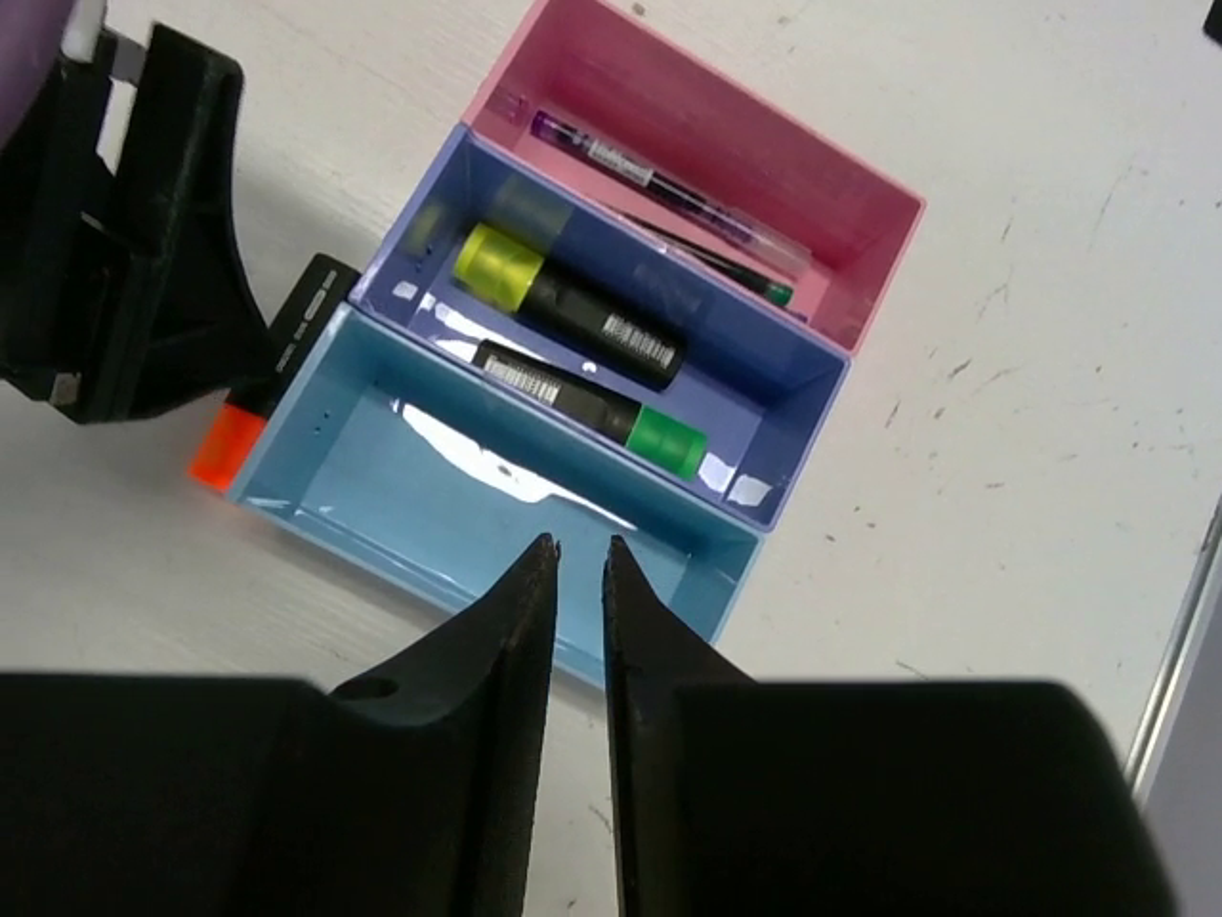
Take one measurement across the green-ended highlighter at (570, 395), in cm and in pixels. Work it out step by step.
Physical size ≈ 10.5 cm
Edges: (478, 349), (701, 460)
Size in the image = sqrt((701 - 478)^2 + (460 - 349)^2) = 249 px
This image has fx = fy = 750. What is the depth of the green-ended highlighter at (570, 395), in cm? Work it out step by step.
Distance = focal length * physical size / size in the image = 750 * 10.5 / 249 = 31.6 cm
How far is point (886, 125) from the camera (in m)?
0.373
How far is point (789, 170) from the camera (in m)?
0.310
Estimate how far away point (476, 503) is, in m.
0.317
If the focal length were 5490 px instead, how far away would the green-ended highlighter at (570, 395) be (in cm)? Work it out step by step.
Distance = focal length * physical size / size in the image = 5490 * 10.5 / 249 = 231.5 cm
